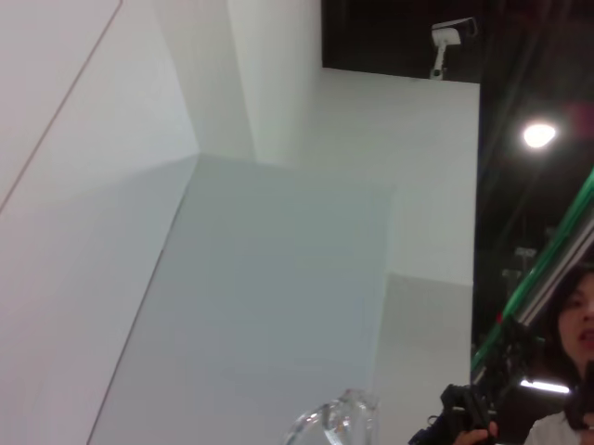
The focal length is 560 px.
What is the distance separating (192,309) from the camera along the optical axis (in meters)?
0.908

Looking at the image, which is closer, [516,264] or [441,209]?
[441,209]

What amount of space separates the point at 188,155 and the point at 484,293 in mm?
4772

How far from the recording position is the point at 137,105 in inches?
32.27

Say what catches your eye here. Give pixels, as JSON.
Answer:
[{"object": "person", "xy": [574, 333]}, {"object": "glasses", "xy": [333, 422]}]

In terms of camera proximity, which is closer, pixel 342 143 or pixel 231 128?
pixel 231 128

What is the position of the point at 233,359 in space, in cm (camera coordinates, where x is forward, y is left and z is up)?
(86.2, 8.7, -20.4)

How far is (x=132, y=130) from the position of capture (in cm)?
81.2

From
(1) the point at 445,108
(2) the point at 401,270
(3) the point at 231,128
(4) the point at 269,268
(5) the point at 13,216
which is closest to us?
(5) the point at 13,216

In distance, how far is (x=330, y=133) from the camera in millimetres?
2500

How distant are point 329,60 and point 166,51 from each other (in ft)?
6.321

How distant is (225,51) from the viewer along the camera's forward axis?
3.982 ft

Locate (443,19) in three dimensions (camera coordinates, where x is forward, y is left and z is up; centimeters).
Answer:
(277.8, -74.1, 100.7)

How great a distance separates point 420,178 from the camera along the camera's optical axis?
7.692ft

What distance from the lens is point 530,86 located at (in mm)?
3485

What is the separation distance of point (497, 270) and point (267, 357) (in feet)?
15.087

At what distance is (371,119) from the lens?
254.8cm

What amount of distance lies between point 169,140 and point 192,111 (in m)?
0.130
